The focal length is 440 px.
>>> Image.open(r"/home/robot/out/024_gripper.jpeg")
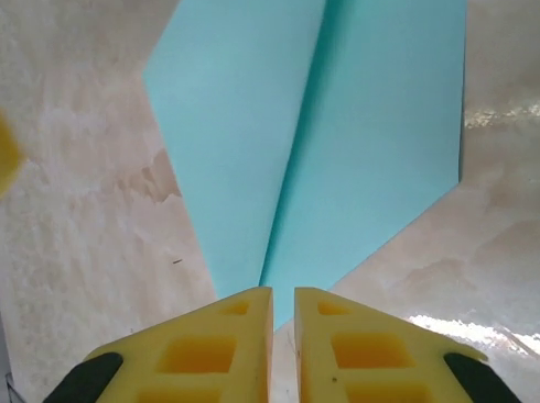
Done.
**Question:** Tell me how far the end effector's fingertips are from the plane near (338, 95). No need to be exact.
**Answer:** 75 millimeters

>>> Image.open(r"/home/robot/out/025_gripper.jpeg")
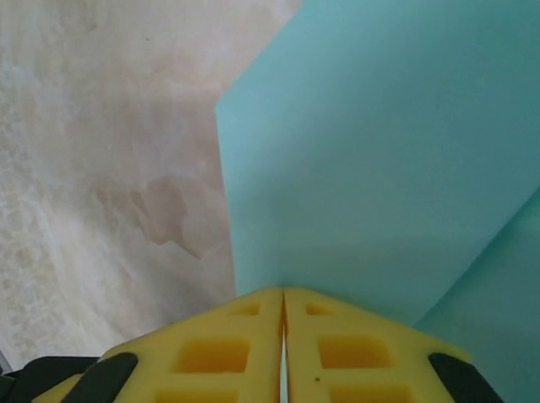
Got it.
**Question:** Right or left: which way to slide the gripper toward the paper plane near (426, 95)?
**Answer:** right

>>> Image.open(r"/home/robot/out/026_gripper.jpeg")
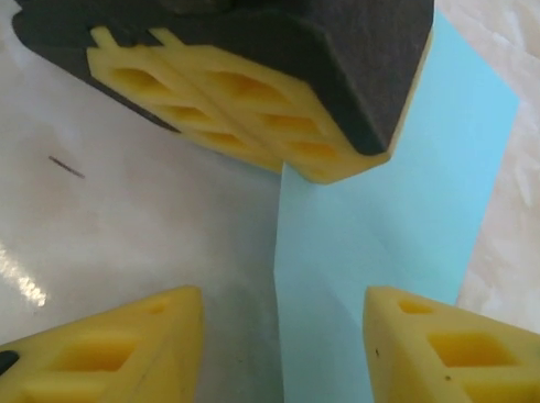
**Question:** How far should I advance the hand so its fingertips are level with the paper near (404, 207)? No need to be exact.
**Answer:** 61 millimeters

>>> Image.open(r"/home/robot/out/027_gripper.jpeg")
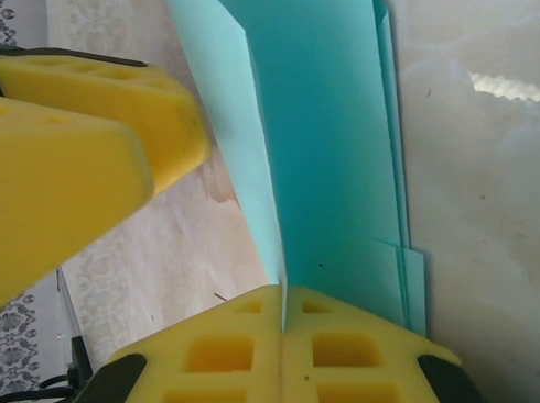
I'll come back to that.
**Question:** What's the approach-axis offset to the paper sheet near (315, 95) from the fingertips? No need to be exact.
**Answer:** 16 millimeters

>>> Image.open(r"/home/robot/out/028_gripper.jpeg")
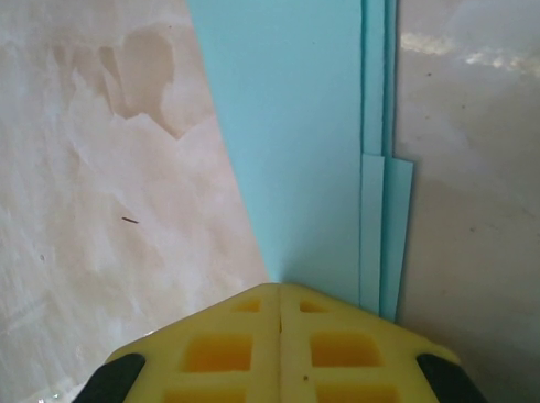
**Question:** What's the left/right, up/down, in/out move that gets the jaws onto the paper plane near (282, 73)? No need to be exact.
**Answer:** left by 1 millimeter, up by 48 millimeters and forward by 13 millimeters

